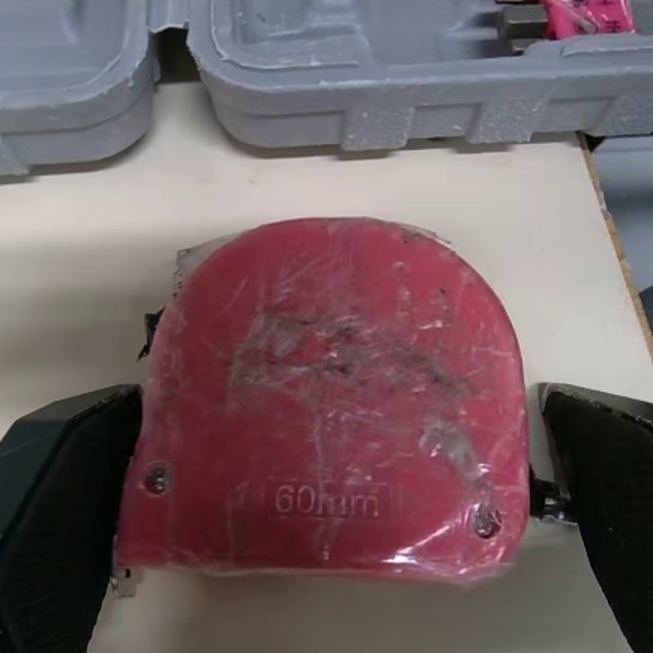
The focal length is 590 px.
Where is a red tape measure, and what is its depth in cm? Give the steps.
Position in the image: (326, 406)
Edges: (146, 389), (524, 404)
Span in the image = sqrt((524 - 146)**2 + (404 - 389)**2) = 378 px
True span ~ 5.5 cm
Distance from the camera = focal length * true span / span in the image = 590 * 5.5 / 378 = 8.6 cm
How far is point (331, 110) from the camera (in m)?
0.106
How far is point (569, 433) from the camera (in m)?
0.092
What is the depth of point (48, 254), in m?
0.113
